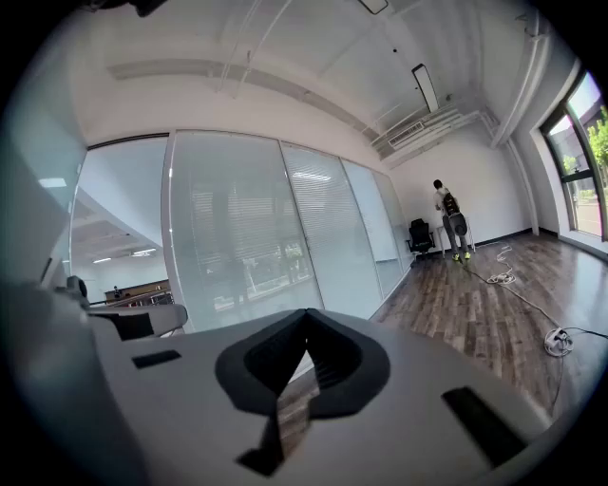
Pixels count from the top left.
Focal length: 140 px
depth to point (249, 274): 1.10 m.
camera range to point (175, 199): 0.87 m.
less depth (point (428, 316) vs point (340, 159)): Point (428, 316).
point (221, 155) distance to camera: 1.15 m.
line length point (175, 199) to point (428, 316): 2.85 m.
